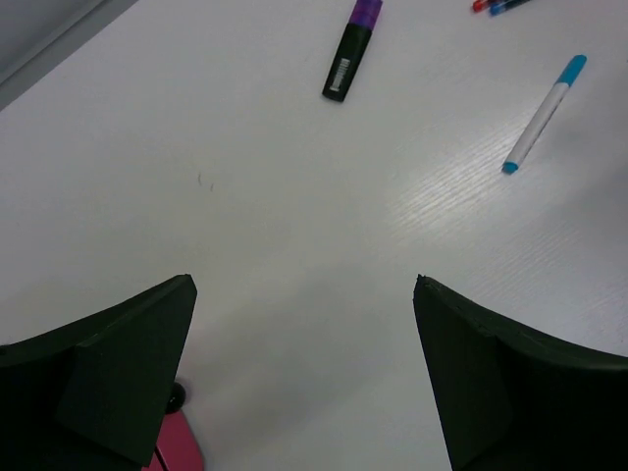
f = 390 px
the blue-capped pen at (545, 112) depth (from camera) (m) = 0.35
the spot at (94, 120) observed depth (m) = 0.44
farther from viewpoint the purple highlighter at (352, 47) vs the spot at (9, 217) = spot at (9, 217)
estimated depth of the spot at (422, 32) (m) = 0.38
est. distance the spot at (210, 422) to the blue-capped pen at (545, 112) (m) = 0.45
